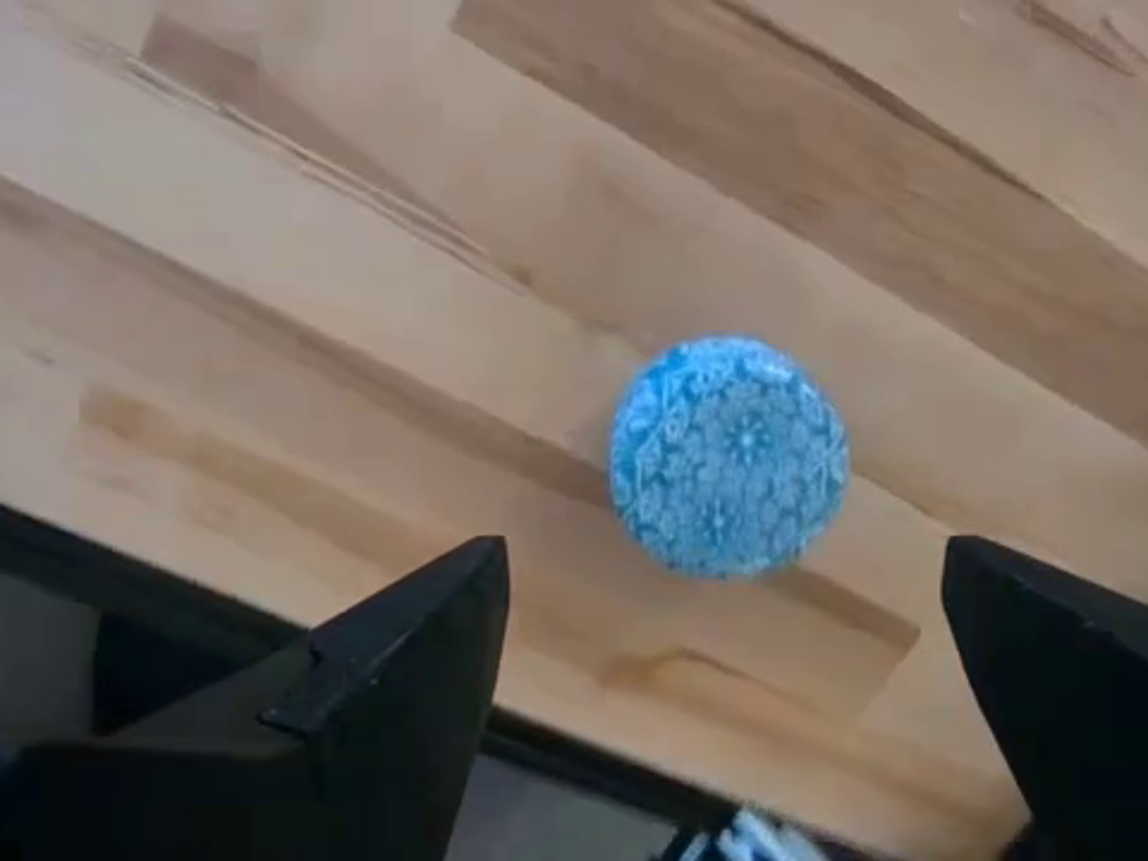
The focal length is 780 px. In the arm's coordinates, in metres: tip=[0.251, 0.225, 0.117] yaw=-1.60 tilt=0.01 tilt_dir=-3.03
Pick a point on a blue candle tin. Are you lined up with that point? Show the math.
Blue candle tin: pixel (728, 455)
Going straight down, the gripper lands at: (708, 367)
Error right in the image ≈ 0.005 m
Error up in the image ≈ -0.022 m
Image right, in the arm's axes = (cos(yaw), sin(yaw)) = (cos(-1.60), sin(-1.60)) = (-0.029, -1.000)
Image up, in the arm's axes = (-sin(yaw), cos(yaw)) = (1.000, -0.029)
Move = error right × image right + error up × image up = 0.005 × (-0.029, -1.000) + (-0.022) × (1.000, -0.029) = (-0.022, -0.004) m
New position = tip + move = (0.251, 0.225) + (-0.022, -0.004) = (0.229, 0.221) m
Length of the move = √((-0.022)² + (-0.004)²) = 0.022 m
Lined up (within 0.02 m)? 0.022 ≥ 0.02, so no
